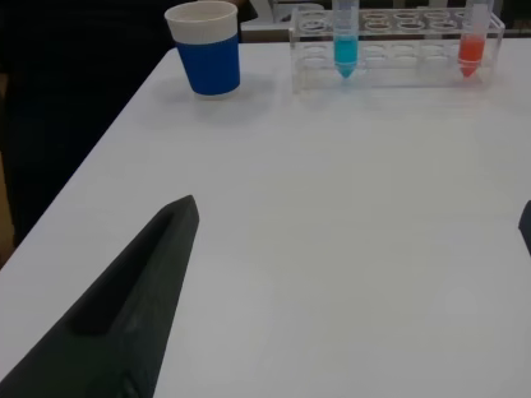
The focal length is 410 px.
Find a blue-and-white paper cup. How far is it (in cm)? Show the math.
Position in the image: (201, 21)
Edges: (179, 50), (237, 48)
Size in pixels = √((237 − 179)² + (50 − 48)²) = 58 px
Physical size ≈ 6.3 cm
Distance = focal length × physical size ÷ size in pixels = 410 × 6.3 ÷ 58 = 44.5 cm
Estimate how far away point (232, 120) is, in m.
0.449
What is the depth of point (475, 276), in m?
0.286
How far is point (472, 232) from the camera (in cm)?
31.7
